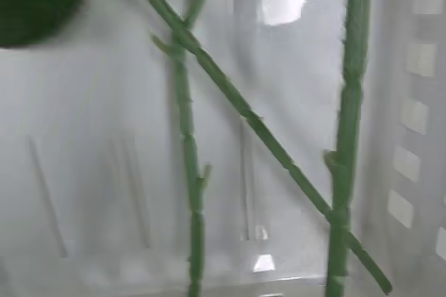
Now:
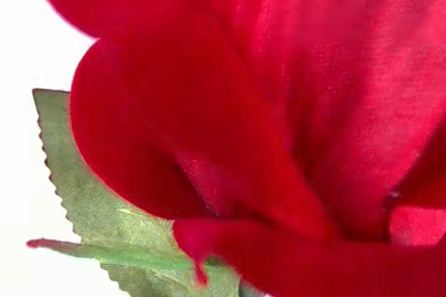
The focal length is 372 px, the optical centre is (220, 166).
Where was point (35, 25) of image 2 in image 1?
out of view
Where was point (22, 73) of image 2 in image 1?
out of view
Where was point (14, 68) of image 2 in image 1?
out of view
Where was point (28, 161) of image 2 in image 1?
out of view
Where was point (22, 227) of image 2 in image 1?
out of view
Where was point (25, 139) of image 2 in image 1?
out of view
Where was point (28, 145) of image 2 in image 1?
out of view
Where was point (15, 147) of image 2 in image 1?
out of view
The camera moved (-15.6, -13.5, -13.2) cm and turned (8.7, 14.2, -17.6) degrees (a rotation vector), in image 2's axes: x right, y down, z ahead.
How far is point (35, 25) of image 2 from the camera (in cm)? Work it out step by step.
In image 1: out of view, so can't triangulate
Depth ≈ 20.7 cm
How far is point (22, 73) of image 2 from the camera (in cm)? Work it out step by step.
In image 1: out of view, so can't triangulate
Depth ≈ 21.3 cm
